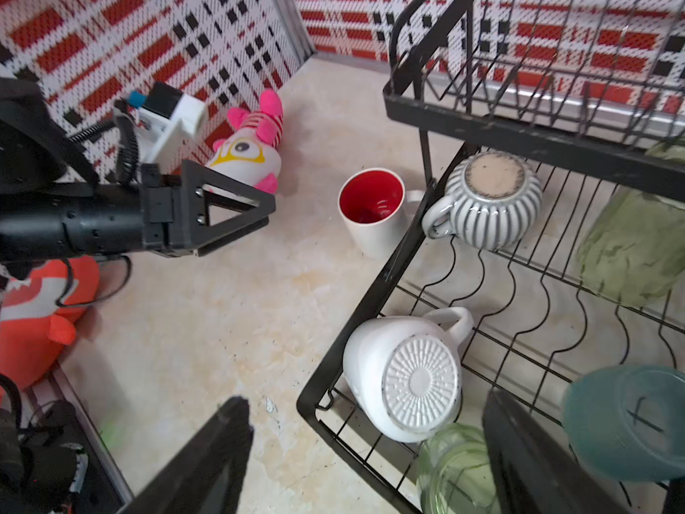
<question>Suppose the teal tumbler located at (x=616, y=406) was the goal and the gripper had been traveling to the right as the camera sees it. Has it overshot or stopped short?</question>
<answer>stopped short</answer>
<question>Would the right arm have the shorter reach to the teal tumbler, if arms stood at the photo's left and right edges?</question>
<answer>yes</answer>
